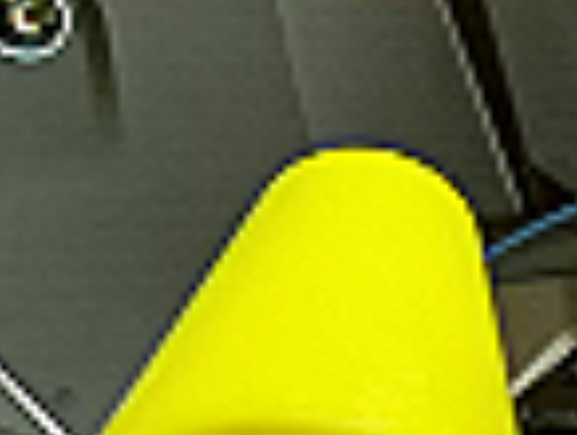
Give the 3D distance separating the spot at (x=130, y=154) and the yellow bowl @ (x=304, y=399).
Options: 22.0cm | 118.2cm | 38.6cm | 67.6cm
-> 38.6cm
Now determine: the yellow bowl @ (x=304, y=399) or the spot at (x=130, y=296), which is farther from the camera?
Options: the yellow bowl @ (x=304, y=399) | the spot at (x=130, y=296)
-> the spot at (x=130, y=296)
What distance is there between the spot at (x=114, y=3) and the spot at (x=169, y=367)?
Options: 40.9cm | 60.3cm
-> 40.9cm
